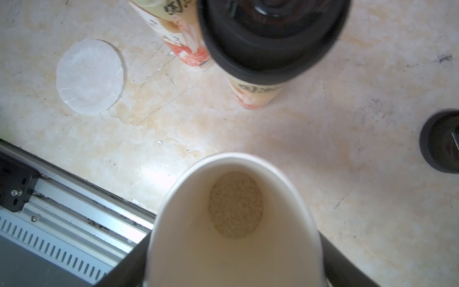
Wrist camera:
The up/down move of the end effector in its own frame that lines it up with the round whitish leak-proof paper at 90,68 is 6.9 cm up.
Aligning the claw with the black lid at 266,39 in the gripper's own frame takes 1.7 cm to the right and 9.4 cm up.
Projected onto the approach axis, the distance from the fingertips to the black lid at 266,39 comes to 3.2 cm.
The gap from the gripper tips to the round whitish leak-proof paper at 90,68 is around 34.9 cm.
